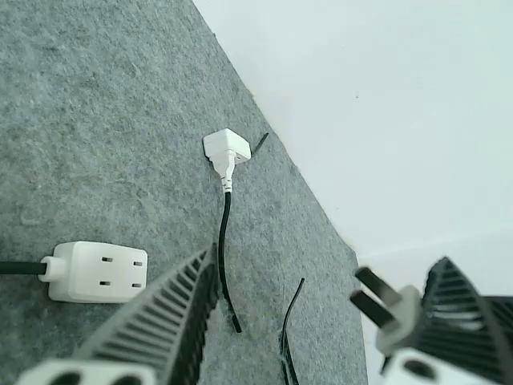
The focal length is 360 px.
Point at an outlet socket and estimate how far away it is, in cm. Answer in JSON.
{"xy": [101, 272], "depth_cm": 18.1}
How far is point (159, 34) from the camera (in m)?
0.328
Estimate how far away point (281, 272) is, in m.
0.406
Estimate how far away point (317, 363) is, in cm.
41.4
